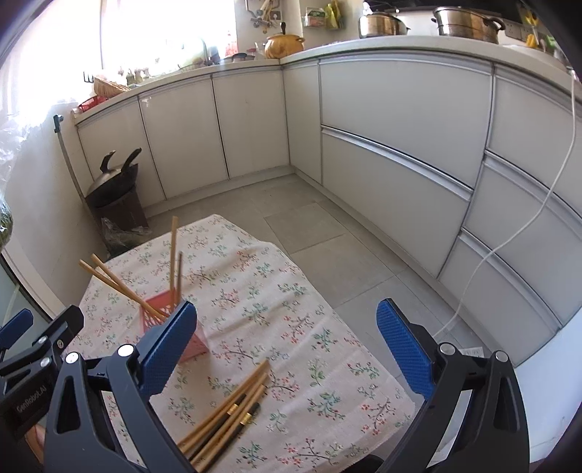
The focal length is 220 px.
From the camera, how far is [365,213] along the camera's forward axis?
87.4 centimetres

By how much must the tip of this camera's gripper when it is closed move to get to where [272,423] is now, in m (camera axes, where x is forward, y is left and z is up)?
(0.102, 0.021, -0.215)

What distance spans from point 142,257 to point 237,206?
74.5 cm

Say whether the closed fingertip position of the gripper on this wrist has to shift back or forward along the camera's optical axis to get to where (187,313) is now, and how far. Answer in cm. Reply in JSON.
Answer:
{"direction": "back", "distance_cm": 3.3}

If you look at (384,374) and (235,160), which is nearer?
(384,374)

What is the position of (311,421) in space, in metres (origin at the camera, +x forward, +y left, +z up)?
(0.230, -0.033, -0.247)

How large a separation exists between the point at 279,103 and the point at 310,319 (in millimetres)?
1203

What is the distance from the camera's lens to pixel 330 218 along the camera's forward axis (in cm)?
104.6

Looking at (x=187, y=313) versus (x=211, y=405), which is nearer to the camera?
(x=187, y=313)

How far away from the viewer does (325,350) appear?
1.037 ft

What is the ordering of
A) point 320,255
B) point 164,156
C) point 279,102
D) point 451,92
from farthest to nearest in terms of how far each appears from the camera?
1. point 279,102
2. point 164,156
3. point 320,255
4. point 451,92

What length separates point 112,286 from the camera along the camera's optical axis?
256mm

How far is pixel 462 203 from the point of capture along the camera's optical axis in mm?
437

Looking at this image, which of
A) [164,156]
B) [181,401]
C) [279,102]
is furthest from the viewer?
[279,102]

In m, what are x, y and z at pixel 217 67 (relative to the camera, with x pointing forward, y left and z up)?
(0.864, 0.360, 0.893)

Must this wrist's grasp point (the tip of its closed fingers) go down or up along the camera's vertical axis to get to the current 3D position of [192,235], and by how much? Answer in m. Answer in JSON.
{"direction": "up", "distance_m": 0.050}

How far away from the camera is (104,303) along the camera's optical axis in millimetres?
394

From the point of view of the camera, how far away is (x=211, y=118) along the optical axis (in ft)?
3.361

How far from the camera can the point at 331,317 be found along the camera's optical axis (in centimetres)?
36.4

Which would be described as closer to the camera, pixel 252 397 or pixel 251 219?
pixel 252 397

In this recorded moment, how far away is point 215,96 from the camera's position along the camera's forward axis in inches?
37.79

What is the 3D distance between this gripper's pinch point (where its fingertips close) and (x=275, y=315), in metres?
0.263

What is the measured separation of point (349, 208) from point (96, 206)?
3.918 feet

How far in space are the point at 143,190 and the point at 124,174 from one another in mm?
351

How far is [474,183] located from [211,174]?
125.3 cm

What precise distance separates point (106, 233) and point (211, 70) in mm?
956

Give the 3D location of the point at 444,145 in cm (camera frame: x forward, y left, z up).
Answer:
(42.8, -40.0, 24.2)
